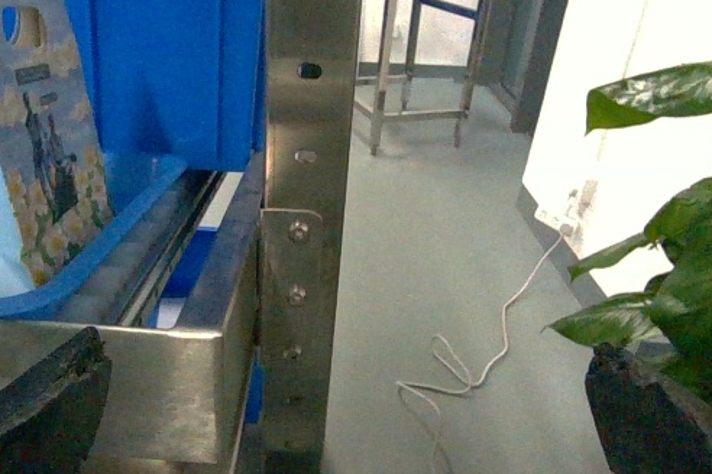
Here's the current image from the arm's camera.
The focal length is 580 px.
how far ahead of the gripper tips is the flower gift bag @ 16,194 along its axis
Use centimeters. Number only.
15.5

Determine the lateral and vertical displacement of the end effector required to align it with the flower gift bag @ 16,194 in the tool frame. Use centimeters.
left: 13.9, down: 5.3

